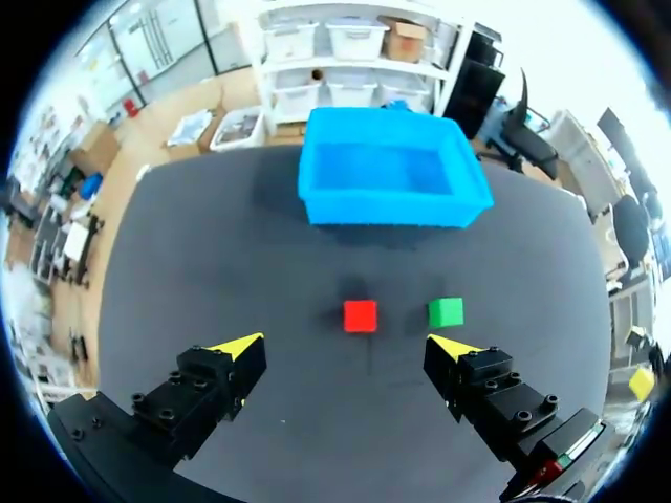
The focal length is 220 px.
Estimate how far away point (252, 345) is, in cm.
9.4
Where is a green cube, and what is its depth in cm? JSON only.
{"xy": [446, 311], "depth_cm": 21.6}
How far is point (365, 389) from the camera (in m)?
0.211
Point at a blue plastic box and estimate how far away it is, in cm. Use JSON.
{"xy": [375, 165], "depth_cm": 31.5}
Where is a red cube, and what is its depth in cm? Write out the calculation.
Pixel: (360, 311)
Edges: (344, 316), (376, 316)
Size in pixels = 376 - 344 = 32 px
True size ≈ 3.2 cm
Depth = focal length * true size / size in pixels = 220 * 3.2 / 32 = 22.0 cm
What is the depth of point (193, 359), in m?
0.063
